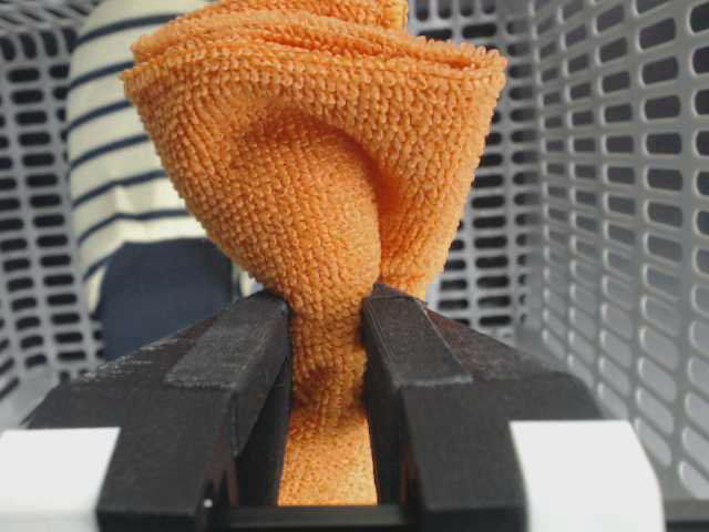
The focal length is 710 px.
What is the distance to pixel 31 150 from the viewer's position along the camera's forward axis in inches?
18.19

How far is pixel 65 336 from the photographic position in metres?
0.503

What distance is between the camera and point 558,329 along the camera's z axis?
456 millimetres

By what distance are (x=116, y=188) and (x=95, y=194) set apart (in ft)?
0.053

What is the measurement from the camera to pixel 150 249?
38.5cm

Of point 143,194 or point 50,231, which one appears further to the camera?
point 50,231

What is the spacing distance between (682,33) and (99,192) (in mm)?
277

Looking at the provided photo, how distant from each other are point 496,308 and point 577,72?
173 mm

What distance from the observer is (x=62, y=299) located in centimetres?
49.7

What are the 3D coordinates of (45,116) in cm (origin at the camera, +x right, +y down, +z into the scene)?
(-19.6, -9.6, 46.5)

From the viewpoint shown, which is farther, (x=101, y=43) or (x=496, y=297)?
(x=496, y=297)

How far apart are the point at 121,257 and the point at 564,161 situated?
0.856ft

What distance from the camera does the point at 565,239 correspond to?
432mm

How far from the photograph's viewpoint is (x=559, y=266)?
0.452 meters

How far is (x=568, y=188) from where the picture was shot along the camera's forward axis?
16.52 inches

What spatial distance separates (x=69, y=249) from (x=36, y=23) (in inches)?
5.78

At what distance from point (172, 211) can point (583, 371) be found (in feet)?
0.848

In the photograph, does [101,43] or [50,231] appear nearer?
[101,43]

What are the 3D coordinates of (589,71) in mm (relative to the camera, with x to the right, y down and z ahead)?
(130, -99, 368)

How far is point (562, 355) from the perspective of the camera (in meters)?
0.453

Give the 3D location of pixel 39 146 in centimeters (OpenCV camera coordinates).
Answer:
(-20.0, -7.6, 46.4)
